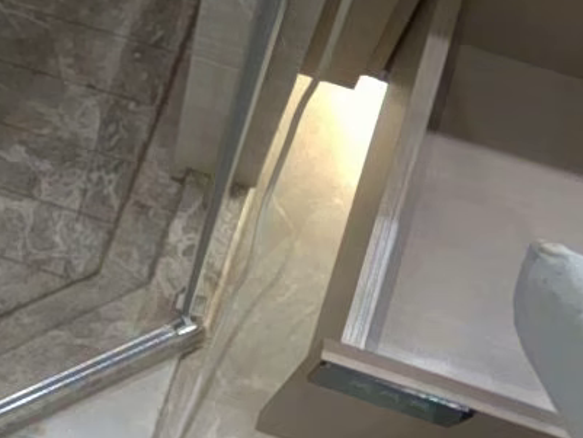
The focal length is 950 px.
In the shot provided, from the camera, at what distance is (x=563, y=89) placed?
0.875 meters

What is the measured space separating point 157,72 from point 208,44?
255 millimetres

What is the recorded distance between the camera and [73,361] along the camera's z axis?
2.954 ft

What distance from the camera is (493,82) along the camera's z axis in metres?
0.864

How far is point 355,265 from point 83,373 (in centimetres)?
34.7

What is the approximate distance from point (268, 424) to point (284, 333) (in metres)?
0.265

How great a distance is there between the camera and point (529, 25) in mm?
835

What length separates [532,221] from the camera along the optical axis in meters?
0.822

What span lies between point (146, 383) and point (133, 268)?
120 mm

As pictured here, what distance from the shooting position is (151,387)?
0.921 meters

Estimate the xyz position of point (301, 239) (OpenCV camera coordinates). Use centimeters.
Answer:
(0.6, 2.2, 102.9)

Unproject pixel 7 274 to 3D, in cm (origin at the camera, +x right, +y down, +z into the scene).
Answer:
(-28.4, 5.3, 92.3)

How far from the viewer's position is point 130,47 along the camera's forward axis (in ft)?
3.501

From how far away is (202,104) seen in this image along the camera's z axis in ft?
2.941

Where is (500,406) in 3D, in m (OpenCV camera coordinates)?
(0.114, 0.107, 0.563)

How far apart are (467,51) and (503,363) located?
269 millimetres

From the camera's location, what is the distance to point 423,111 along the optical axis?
0.710 metres

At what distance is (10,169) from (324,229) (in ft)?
1.109
